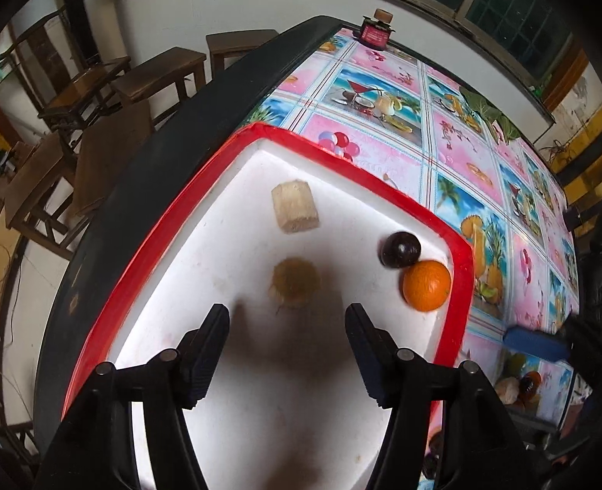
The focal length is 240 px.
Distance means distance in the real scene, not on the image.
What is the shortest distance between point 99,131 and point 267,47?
0.62m

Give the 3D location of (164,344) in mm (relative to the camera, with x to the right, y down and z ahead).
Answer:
(-84, 62, 121)

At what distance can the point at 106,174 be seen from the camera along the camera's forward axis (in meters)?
0.44

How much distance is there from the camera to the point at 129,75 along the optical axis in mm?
600

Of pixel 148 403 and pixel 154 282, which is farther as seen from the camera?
pixel 154 282

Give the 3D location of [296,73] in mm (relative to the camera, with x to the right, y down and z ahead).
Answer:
(-2, -216, 243)

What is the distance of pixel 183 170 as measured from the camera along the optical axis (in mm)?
166

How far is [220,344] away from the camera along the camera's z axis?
9.4 cm

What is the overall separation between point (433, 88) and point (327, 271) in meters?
0.41

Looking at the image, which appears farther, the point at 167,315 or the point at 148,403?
the point at 167,315

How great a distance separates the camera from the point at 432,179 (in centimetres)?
21.5

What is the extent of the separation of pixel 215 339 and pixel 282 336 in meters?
0.06

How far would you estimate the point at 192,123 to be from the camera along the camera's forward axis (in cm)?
18.5

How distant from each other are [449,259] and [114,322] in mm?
254

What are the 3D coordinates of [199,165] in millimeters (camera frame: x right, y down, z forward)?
(-80, -63, 169)

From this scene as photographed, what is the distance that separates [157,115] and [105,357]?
4.442ft

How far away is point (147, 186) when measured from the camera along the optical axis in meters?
0.15

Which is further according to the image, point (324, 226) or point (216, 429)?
point (324, 226)

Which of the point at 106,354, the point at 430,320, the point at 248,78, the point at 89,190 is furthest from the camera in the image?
the point at 89,190

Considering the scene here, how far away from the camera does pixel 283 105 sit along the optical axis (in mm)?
215

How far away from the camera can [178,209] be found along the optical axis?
0.13 metres

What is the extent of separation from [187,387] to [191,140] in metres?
0.19

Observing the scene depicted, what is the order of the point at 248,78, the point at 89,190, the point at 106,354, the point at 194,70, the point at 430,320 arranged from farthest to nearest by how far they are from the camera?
the point at 194,70 → the point at 89,190 → the point at 248,78 → the point at 430,320 → the point at 106,354
